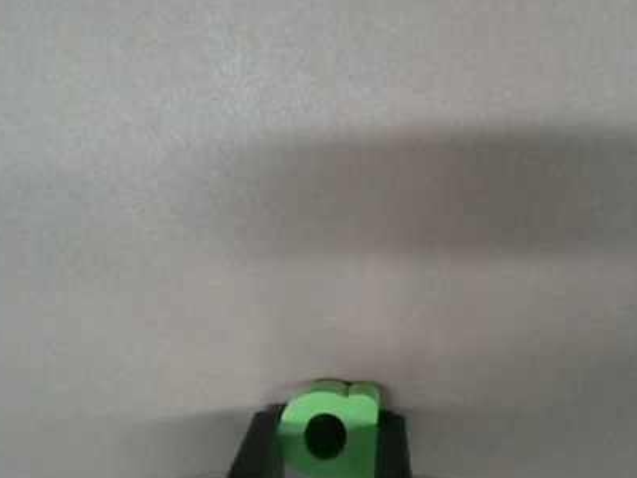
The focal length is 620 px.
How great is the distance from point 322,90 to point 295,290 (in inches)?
1.95

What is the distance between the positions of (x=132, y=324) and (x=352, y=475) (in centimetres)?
6.8

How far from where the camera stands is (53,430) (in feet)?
0.56

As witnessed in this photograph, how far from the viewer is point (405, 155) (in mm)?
147

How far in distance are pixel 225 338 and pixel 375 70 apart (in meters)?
0.08

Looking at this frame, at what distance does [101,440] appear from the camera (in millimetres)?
170

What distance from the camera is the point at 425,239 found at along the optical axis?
149 mm

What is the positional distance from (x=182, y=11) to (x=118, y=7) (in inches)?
0.62

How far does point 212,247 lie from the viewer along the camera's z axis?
15.7cm

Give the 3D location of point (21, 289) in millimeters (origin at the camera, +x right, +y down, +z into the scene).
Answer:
(-77, 13, 166)

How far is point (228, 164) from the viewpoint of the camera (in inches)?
6.03

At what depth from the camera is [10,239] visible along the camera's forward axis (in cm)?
16.4

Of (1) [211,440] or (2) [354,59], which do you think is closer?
(2) [354,59]

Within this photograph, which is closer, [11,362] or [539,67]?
[539,67]

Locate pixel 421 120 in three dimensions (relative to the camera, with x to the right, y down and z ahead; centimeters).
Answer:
(2.4, -2.8, 14.5)

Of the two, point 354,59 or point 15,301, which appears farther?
point 15,301

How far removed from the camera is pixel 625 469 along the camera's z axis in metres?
0.15

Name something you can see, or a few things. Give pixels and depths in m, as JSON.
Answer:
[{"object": "green letter", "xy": [330, 438], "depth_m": 0.155}]
